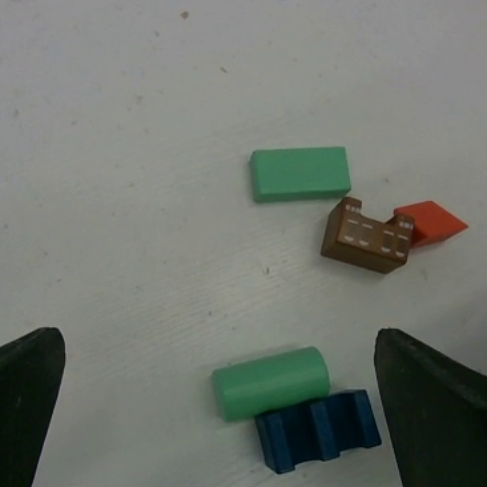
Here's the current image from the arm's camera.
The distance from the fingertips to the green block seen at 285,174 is 19.2cm.
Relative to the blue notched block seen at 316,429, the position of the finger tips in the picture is higher.
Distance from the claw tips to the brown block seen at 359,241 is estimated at 17.3cm.
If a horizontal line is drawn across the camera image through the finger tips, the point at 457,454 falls below it.
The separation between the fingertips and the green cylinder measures 13.5cm.
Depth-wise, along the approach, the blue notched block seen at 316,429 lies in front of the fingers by 4.2cm.
